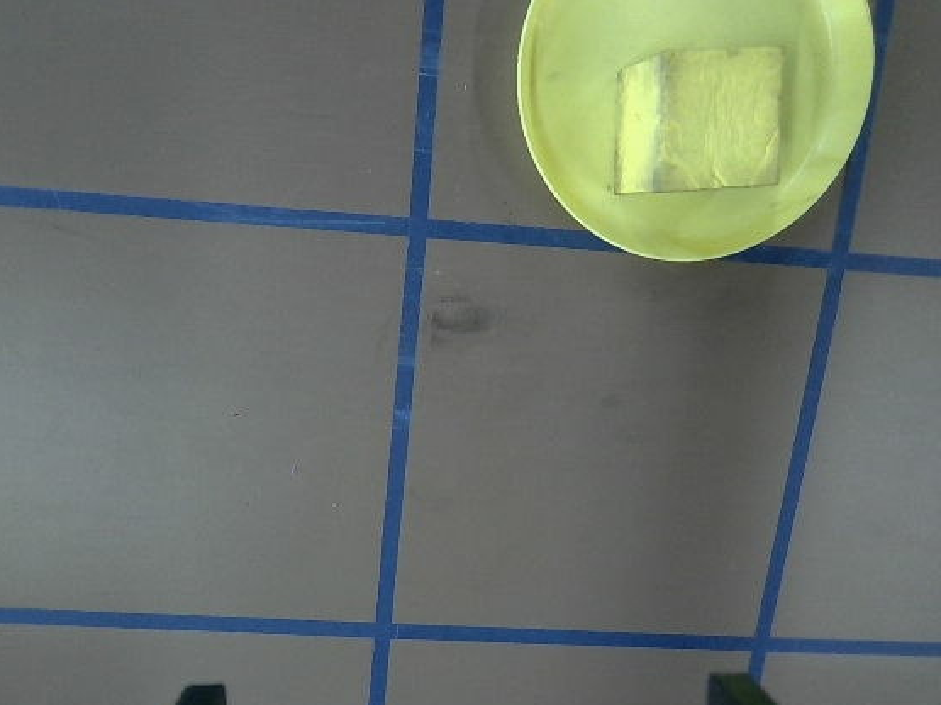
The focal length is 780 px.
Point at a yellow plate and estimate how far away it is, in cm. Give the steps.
Position in the image: (577, 41)
Opposite edges: (524, 129), (858, 129)
Span in pixels = 858 − 524 = 334 px
True span ≈ 17.5 cm
Depth = focal length × true span / span in pixels = 780 × 17.5 / 334 = 40.9 cm
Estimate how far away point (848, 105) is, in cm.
40.6
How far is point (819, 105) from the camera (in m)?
0.41
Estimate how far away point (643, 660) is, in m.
0.49
